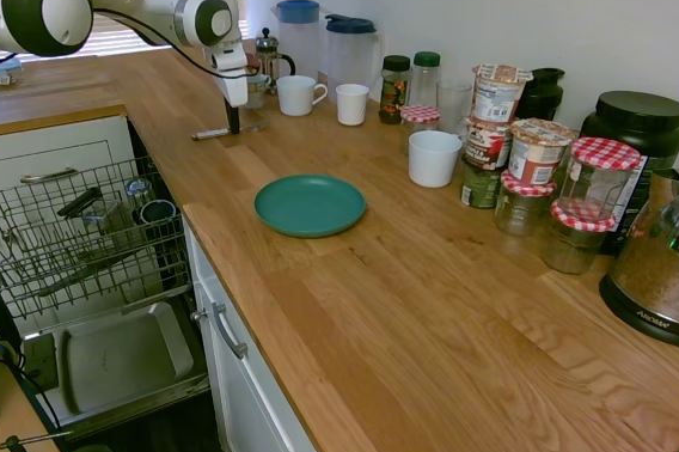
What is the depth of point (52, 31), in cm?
51.8
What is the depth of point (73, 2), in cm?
52.6
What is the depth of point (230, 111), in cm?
107.1
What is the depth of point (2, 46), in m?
0.546
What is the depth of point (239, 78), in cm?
96.8
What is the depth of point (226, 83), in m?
0.962
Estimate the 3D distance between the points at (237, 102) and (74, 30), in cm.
46.5
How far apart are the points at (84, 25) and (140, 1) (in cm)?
18.2
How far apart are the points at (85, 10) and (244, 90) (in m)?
0.452
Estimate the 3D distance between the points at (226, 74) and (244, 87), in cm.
4.5
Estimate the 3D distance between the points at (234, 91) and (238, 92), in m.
0.008
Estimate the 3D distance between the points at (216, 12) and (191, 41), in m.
0.072
